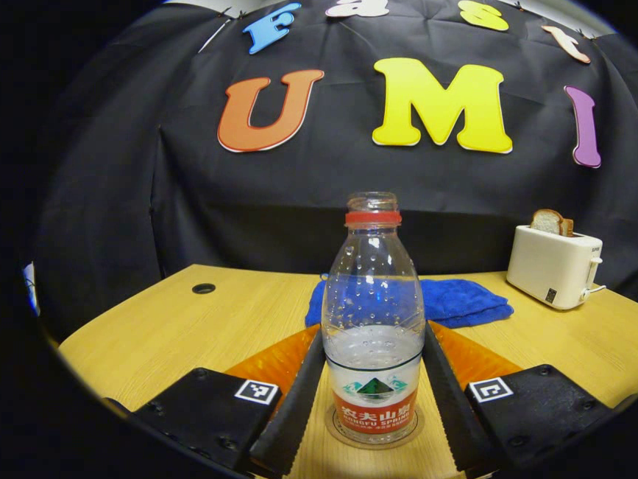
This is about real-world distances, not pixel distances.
range the spot at 324,161 to the spot at 225,267: 35.3 centimeters.
the spot at 466,101 distance from the spot at 380,136: 22.5 centimeters.
the spot at 539,178 camera depth: 34.3 centimeters.
the spot at 522,91 camera depth: 29.7 centimeters.
distance from camera to the spot at 466,101: 35.0 centimeters.
